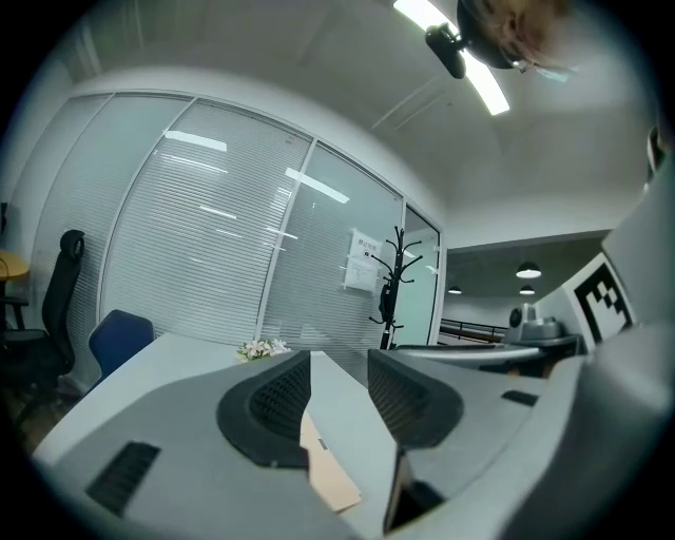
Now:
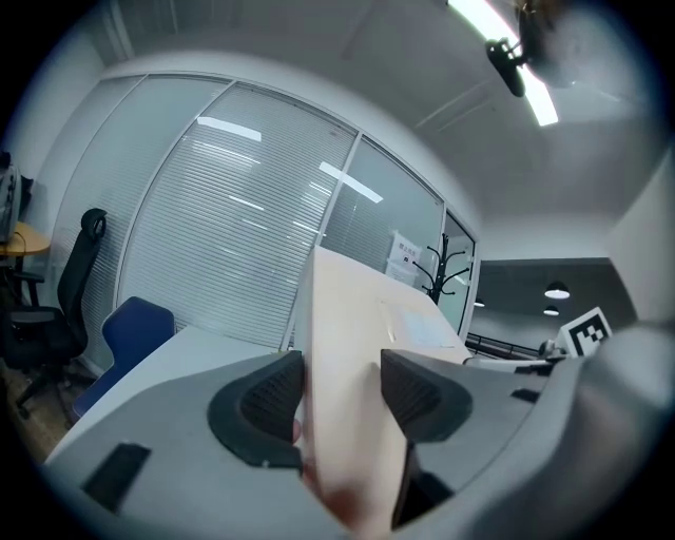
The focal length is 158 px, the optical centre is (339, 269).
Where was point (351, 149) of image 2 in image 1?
[307, 155]
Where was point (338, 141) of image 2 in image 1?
[293, 149]
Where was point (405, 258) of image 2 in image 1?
[366, 253]
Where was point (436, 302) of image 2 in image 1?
[396, 291]
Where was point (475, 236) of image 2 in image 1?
[438, 227]
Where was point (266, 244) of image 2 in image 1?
[231, 250]
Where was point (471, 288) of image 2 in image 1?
[440, 276]
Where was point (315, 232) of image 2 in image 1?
[277, 232]
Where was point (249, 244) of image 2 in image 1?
[215, 252]
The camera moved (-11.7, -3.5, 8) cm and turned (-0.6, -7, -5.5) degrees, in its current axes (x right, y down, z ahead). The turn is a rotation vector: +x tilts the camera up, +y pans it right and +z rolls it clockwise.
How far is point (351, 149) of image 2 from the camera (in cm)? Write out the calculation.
Same point in image 1: (307, 155)
Lens distortion: too large to triangulate
Depth by eye ≈ 97.6 cm
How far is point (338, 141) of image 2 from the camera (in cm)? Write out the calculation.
Same point in image 1: (293, 149)
Lens distortion: too large to triangulate
Depth by eye ≈ 94.6 cm
